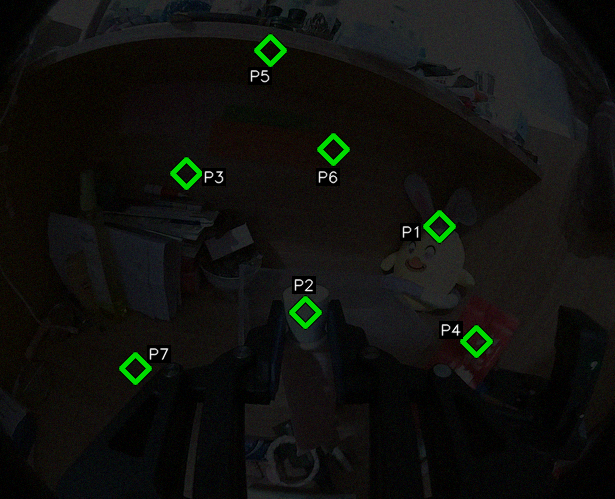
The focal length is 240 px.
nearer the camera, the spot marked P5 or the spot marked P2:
the spot marked P2
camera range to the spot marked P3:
350 mm
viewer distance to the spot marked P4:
148 mm
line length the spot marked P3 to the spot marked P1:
483 mm
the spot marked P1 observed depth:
419 mm
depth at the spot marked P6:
387 mm
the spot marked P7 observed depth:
210 mm
